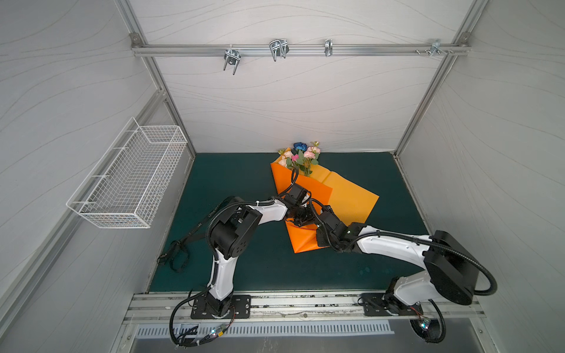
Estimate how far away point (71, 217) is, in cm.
53.6
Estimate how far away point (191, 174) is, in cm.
115.8
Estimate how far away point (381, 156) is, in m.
1.253
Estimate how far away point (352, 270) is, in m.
0.831
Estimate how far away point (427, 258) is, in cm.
45.0
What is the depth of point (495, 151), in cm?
69.6
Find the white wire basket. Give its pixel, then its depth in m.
(126, 188), 0.696 m
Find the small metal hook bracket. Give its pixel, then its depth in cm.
(328, 50), 79.8 cm
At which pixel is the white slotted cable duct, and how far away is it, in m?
(248, 328), 0.713 m
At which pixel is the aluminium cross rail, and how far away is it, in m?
(145, 50), 0.802 m
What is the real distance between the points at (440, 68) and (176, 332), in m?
1.404
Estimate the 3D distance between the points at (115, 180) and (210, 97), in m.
0.530
